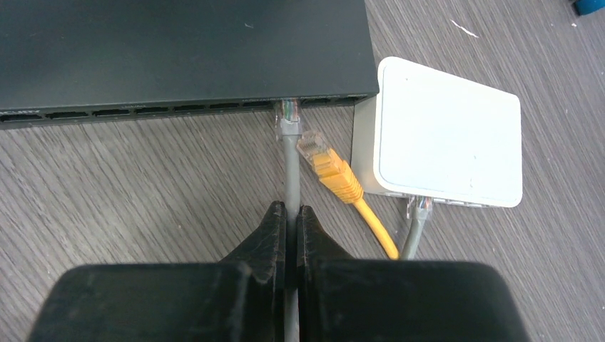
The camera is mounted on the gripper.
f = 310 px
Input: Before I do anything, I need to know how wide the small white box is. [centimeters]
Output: Somewhere near 7.1 cm.
